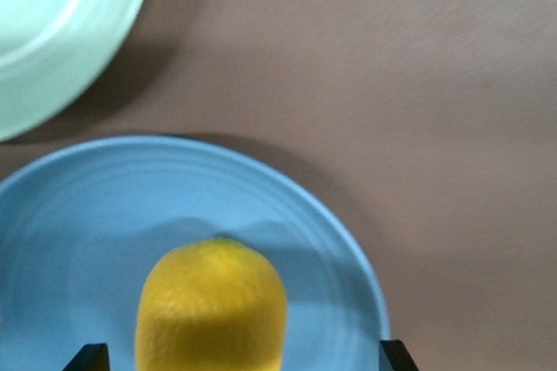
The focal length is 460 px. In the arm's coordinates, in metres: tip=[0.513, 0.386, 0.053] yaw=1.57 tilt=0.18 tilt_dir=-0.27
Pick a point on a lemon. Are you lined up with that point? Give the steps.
Lemon: pixel (211, 318)
Where the gripper would land: (247, 337)
Offset right in the image ≈ -0.013 m
Offset up in the image ≈ 0.009 m
Image right, in the arm's axes = (cos(yaw), sin(yaw)) = (cos(1.57), sin(1.57)) = (0.001, 1.000)
Image up, in the arm's axes = (-sin(yaw), cos(yaw)) = (-1.000, 0.001)
Move = offset right × image right + offset up × image up = -0.013 × (0.001, 1.000) + 0.009 × (-1.000, 0.001) = (-0.009, -0.013) m
New position = tip + move = (0.513, 0.386) + (-0.009, -0.013) = (0.504, 0.373) m
Distance to move = √((-0.009)² + (-0.013)²) = 0.016 m
Lined up (within 0.02 m)? 0.016 < 0.02, so yes
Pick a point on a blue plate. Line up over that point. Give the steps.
Blue plate: pixel (53, 255)
Where the gripper would land: (247, 337)
Offset right in the image ≈ -0.089 m
Offset up in the image ≈ 0.016 m
Image right, in the arm's axes = (cos(yaw), sin(yaw)) = (cos(1.57), sin(1.57)) = (0.001, 1.000)
Image up, in the arm's axes = (-sin(yaw), cos(yaw)) = (-1.000, 0.001)
Move = offset right × image right + offset up × image up = -0.089 × (0.001, 1.000) + 0.016 × (-1.000, 0.001) = (-0.016, -0.089) m
New position = tip + move = (0.513, 0.386) + (-0.016, -0.089) = (0.497, 0.297) m
Distance to move = √((-0.016)² + (-0.089)²) = 0.090 m
Lined up to begin with (within 0.02 m)? 0.090 ≥ 0.02, so no
